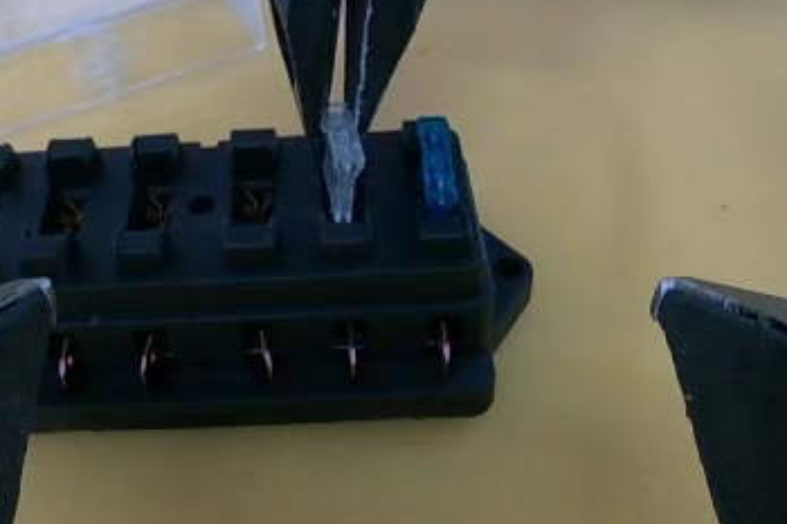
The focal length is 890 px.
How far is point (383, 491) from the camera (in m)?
0.136
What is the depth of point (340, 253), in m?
0.134
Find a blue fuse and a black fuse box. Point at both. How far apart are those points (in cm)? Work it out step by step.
Blue fuse: at (435, 133), depth ≈ 14.3 cm
Black fuse box: at (219, 302), depth ≈ 13.7 cm
Difference in the image plane ≈ 4.4 cm
Depth difference = 14.3 - 13.7 = 0.6 cm
Total distance = sqrt(difference in the image plane^2 + depth difference^2) = sqrt(4.4^2 + 0.6^2) = 4.4 cm
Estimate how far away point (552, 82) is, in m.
0.203
